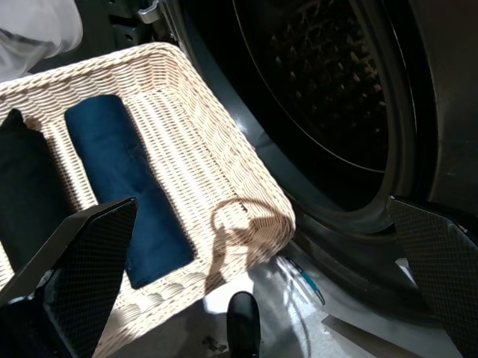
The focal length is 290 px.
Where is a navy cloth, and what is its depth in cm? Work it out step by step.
Location: (123, 183)
Opposite edges: (91, 98), (165, 274)
Span in pixels = sqrt((165 - 91)^2 + (274 - 98)^2) = 191 px
Actual span: about 24.4 cm
Distance = focal length * actual span / span in pixels = 290 * 24.4 / 191 = 37.0 cm
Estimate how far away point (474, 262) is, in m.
0.069
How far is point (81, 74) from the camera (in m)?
0.365
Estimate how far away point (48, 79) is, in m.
0.349
